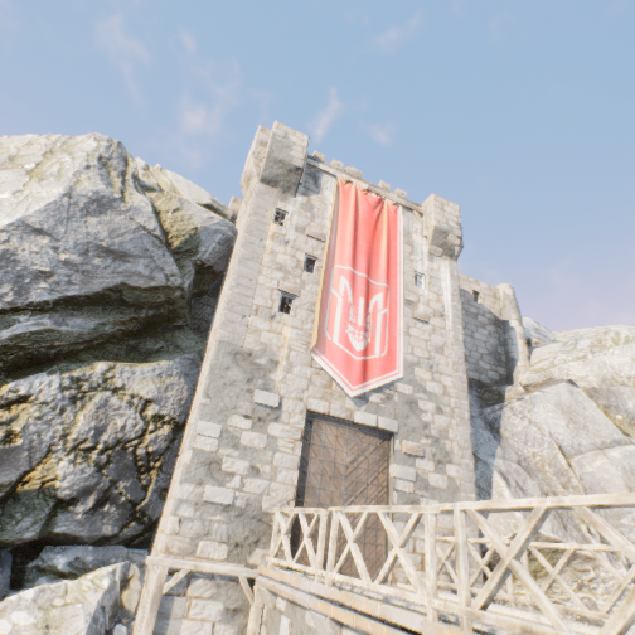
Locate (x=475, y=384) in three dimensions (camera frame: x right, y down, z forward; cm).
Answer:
(740, 314, 1937)

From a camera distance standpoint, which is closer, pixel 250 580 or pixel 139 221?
pixel 250 580

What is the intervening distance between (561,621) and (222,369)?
9112 mm

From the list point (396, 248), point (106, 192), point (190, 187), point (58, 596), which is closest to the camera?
point (58, 596)

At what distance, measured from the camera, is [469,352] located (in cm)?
1994

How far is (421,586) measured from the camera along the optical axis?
16.0 feet

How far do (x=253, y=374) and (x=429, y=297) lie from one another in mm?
7930

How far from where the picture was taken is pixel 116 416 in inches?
419

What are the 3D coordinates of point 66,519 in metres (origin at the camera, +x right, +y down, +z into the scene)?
(-5.86, 4.69, 9.24)

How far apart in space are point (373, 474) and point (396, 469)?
69 centimetres

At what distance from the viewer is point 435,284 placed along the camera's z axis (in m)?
16.4

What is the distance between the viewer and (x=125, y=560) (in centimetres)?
1007

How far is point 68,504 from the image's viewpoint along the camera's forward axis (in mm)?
9352

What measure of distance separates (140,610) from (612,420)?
61.2ft

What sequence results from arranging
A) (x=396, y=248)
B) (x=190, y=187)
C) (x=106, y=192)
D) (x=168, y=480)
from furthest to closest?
(x=190, y=187) → (x=396, y=248) → (x=106, y=192) → (x=168, y=480)

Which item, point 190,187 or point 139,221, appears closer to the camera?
point 139,221

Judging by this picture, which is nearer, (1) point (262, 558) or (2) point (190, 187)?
(1) point (262, 558)

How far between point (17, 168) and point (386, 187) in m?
13.7

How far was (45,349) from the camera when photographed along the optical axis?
10054mm

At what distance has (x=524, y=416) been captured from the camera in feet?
56.2

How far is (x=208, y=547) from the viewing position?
9.32 m

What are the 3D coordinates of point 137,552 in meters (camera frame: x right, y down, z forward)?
(-4.71, 6.12, 10.47)

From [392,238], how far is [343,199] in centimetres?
251
